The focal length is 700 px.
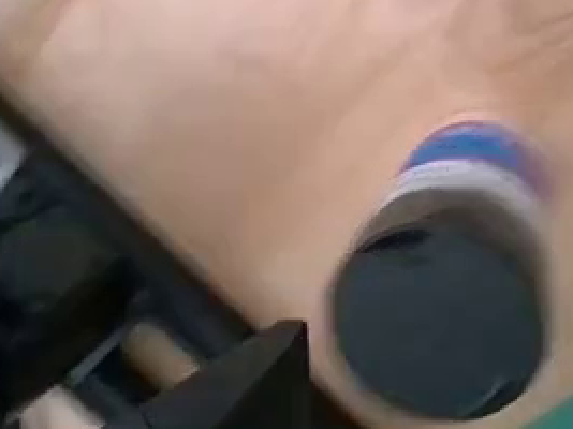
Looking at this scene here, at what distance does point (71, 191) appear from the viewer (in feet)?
0.767

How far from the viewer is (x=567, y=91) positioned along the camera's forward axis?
217 mm

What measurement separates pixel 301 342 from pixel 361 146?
152mm

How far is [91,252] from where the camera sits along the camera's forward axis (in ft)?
0.753

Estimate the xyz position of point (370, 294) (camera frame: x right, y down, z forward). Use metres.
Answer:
(0.017, 0.016, 0.141)

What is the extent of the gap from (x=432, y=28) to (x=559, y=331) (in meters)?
0.119

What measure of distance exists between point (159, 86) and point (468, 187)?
14.9 centimetres

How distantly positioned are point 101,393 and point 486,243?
218 millimetres

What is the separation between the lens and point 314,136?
252 millimetres

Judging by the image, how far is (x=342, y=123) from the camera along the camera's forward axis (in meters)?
0.247

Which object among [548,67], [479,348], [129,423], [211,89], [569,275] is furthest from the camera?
[211,89]

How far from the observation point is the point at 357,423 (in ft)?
0.933

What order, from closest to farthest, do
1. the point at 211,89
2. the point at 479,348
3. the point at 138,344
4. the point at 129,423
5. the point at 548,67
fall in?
the point at 129,423
the point at 479,348
the point at 548,67
the point at 211,89
the point at 138,344

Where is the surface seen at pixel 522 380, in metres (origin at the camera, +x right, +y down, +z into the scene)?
(0.048, 0.034, 0.136)

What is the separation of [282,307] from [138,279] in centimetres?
5.5

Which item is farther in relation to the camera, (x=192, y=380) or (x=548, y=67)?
(x=548, y=67)

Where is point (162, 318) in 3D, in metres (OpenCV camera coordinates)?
(-0.046, 0.040, 0.280)

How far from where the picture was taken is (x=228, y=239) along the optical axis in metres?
0.277

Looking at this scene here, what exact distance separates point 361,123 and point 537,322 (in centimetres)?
12.6

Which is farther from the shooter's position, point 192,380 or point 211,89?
point 211,89

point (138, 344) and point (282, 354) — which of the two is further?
point (138, 344)

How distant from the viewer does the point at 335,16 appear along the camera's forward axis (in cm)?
23.5

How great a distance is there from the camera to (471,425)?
27.1cm
